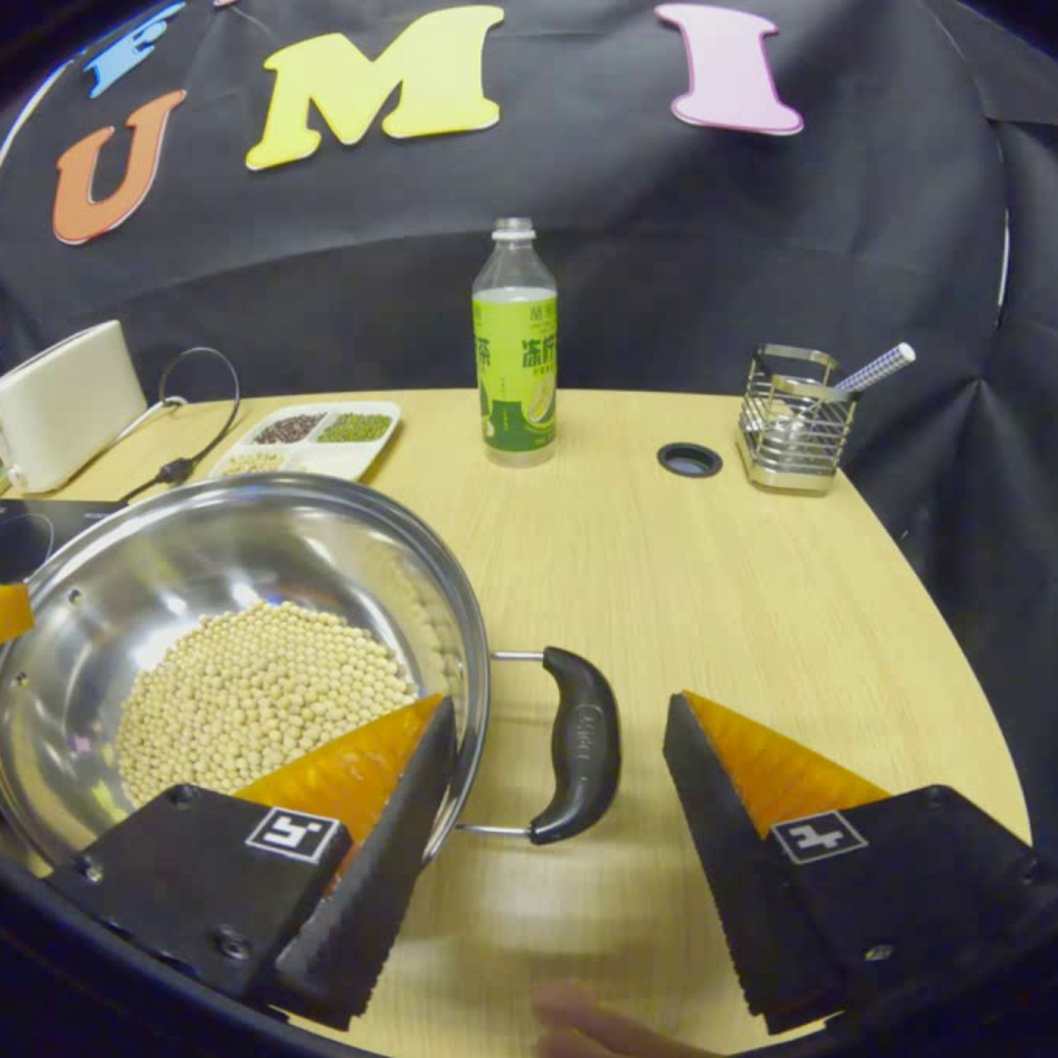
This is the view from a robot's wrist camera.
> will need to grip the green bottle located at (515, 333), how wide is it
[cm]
approximately 6 cm
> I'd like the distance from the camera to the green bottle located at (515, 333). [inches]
approximately 13 in
